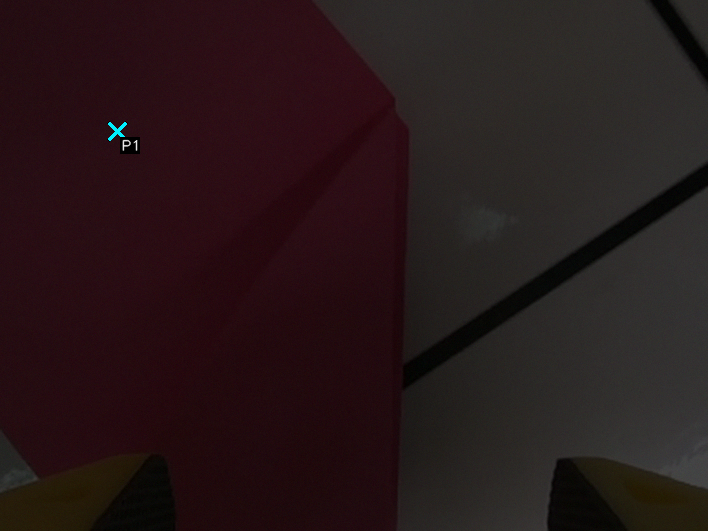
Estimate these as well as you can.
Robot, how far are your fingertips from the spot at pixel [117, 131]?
82 millimeters

